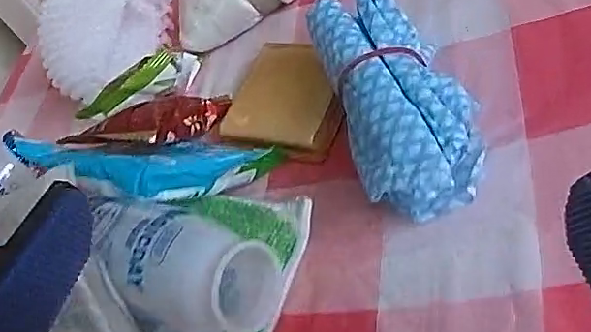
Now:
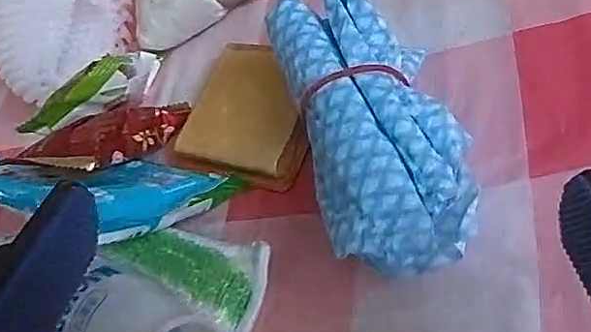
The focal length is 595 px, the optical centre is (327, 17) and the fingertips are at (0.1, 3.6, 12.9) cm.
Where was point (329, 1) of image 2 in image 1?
out of view
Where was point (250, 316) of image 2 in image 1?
[295, 259]
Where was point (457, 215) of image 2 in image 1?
[469, 166]
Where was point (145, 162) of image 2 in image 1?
[193, 143]
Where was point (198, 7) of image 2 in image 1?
[237, 13]
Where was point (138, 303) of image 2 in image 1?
[205, 237]
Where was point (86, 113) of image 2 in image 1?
[140, 100]
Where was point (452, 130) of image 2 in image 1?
[463, 98]
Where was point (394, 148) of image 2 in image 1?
[418, 109]
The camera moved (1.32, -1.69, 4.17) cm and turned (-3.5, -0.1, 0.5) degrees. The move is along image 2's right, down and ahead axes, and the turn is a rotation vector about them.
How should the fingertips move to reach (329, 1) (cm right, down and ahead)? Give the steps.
In image 1: out of view, so can't triangulate
Depth by eye: about 19.4 cm
Right of the camera = (x - centre x) * depth / focal length = (329 - 327) * 19.4 / 595 = 0.1 cm
Down from the camera = (y - centre y) * depth / focal length = (1 - 17) * 19.4 / 595 = -0.5 cm
Offset = (right, down, depth) - fingertips = (0.1, -0.5, 19.4) - (0.1, 3.6, 12.9) = (0.0, -4.1, 6.5) cm
Is that point where the fingertips would close? no
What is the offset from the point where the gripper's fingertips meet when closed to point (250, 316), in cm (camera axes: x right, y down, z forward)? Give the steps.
In image 1: (295, 259)
Lens distortion: too large to triangulate
Depth by eye: about 16.1 cm
Right of the camera: about -2.3 cm
Down from the camera: about 9.0 cm
Offset = (right, down, depth) - fingertips = (-2.3, 9.0, 16.1) - (0.1, 3.6, 12.9) = (-2.4, 5.4, 3.2) cm
Is that point where the fingertips would close? no
